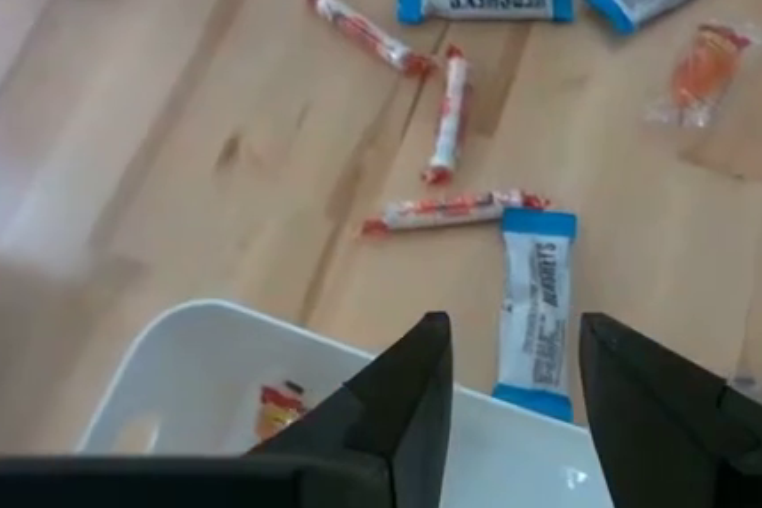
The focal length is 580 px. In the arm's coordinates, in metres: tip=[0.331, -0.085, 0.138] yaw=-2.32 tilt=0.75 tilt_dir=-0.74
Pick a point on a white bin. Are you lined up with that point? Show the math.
White bin: pixel (524, 500)
Where the gripper would land, going straight down: (503, 385)
Error right in the image ≈ 0.012 m
Error up in the image ≈ -0.033 m
Image right, in the arm's axes = (cos(yaw), sin(yaw)) = (cos(-2.32), sin(-2.32)) = (-0.681, -0.732)
Image up, in the arm's axes = (-sin(yaw), cos(yaw)) = (0.732, -0.681)
Move = error right × image right + error up × image up = 0.012 × (-0.681, -0.732) + (-0.033) × (0.732, -0.681) = (-0.032, 0.014) m
Target = tip + move = (0.331, -0.085) + (-0.032, 0.014) = (0.299, -0.071) m
Distance to move = √((-0.032)² + 0.014²) = 0.035 m
Lined up (within 0.02 m)? 0.035 ≥ 0.02, so no
